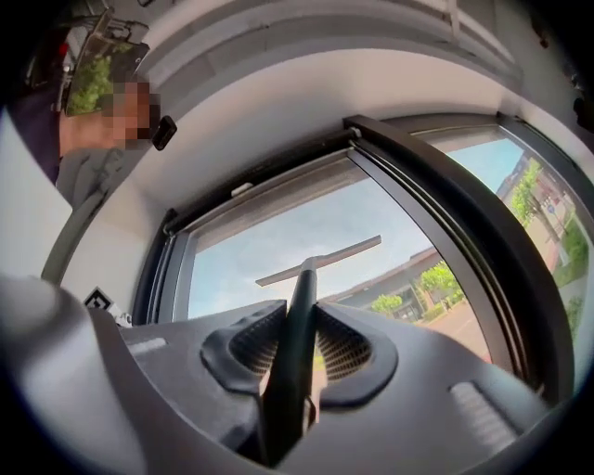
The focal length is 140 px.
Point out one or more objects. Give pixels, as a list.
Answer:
- squeegee [319,262]

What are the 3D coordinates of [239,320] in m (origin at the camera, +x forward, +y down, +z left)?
(0.069, 0.045, 0.034)

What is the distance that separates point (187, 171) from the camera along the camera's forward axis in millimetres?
408

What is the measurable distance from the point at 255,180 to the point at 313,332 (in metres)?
0.422

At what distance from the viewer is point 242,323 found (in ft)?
0.220

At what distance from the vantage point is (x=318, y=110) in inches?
14.50

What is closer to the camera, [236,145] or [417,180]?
[417,180]

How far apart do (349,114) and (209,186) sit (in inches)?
22.82

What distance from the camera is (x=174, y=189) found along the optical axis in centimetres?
44.0

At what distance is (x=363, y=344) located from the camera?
0.199ft

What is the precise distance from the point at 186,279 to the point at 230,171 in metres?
0.428

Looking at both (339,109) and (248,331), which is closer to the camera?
(248,331)

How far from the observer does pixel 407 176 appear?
0.240 meters

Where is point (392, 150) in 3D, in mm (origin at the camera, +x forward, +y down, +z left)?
(277, -214, -220)

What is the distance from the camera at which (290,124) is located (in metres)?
0.391

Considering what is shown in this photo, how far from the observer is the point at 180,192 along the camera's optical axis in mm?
457

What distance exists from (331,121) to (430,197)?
0.403 meters
